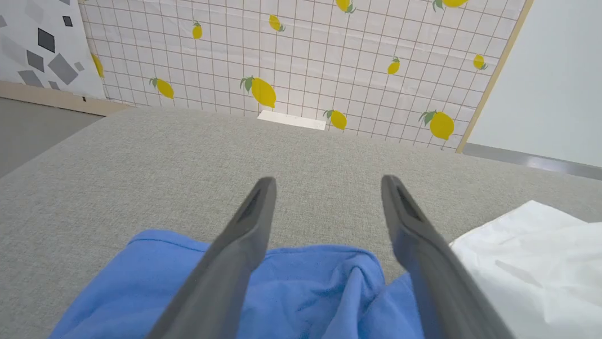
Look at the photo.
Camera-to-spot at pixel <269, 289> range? About 17.9 centimetres.
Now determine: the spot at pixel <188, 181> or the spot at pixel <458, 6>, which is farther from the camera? The farther one is the spot at pixel <458, 6>.
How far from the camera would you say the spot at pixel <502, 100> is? That's 98.0 centimetres.
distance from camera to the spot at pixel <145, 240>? The spot at pixel <145, 240> sits about 18.8 centimetres away.
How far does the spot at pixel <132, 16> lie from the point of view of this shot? Looks like 84.5 centimetres.
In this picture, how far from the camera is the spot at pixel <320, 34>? It's 79.4 centimetres away.
